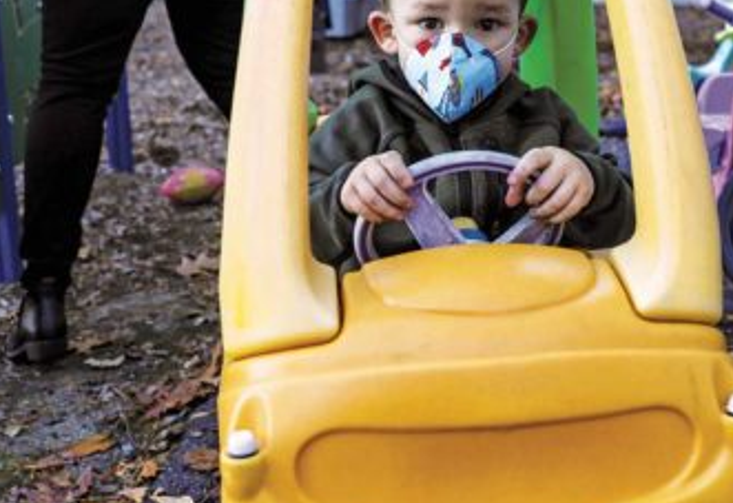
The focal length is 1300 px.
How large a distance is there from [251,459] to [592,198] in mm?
750

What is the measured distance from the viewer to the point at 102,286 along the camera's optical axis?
14.7 feet

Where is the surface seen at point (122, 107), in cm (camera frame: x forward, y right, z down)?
(590, -108, -64)

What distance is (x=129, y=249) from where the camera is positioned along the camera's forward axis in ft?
16.1

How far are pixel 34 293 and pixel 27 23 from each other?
1540 millimetres

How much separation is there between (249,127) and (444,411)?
0.50 m

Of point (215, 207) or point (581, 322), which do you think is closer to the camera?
point (581, 322)

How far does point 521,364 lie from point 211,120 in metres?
5.63

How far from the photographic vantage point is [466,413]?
5.47 feet

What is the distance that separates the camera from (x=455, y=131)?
2.22m

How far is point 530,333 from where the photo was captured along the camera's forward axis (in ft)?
5.57

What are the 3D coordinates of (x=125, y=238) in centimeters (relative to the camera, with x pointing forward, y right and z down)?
(503, -91, -5)

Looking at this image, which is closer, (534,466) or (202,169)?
(534,466)

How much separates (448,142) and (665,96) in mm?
447

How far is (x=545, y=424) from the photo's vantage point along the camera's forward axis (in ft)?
5.57

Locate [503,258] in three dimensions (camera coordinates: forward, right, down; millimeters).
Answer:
(1821, 193, 9)

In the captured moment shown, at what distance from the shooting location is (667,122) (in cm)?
187

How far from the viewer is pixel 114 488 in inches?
119

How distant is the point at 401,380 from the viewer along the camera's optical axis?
5.47 feet

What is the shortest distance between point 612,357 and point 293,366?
418 mm
